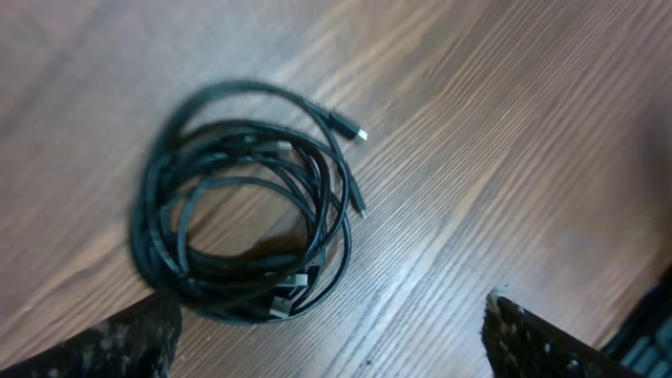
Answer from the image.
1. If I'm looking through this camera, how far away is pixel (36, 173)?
Close to 200 millimetres.
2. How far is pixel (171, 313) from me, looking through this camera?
Estimated at 90 millimetres.
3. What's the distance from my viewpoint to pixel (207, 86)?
216 millimetres.
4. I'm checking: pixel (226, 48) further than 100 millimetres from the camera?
Yep
